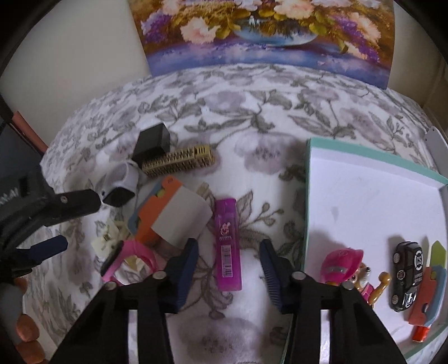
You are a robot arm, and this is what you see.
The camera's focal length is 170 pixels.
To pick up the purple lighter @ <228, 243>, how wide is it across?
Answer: Approx. 0.7 in
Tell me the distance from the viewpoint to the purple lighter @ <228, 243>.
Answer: Approx. 5.2 in
